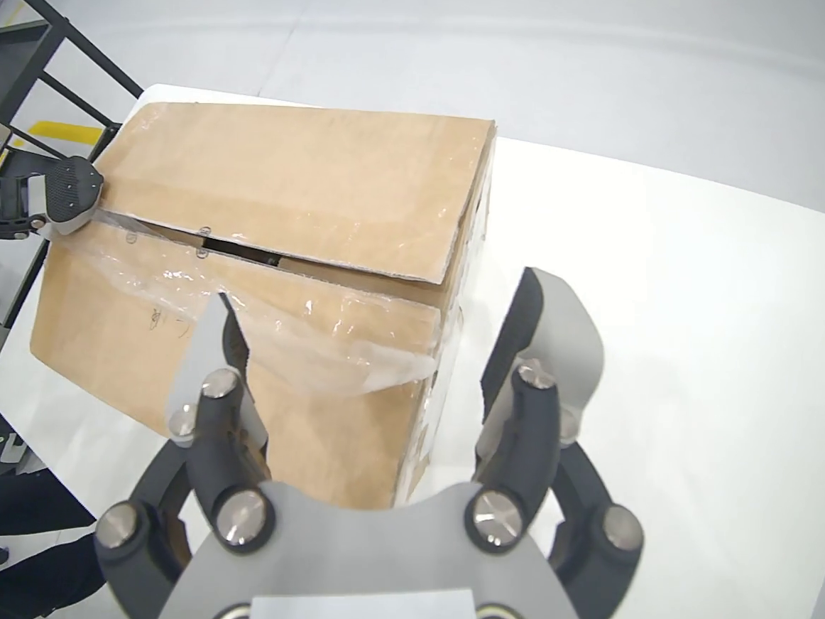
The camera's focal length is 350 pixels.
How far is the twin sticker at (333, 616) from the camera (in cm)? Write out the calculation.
Real size ≈ 3.2 cm
Opposite edges: (250, 616), (476, 616)
Apparent size = 476 - 250 = 226 px
Distance = focal length · real size / apparent size = 350 · 3.2 / 226 = 5.0 cm
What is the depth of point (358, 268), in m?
0.196
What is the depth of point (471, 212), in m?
0.198
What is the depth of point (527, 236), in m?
0.346
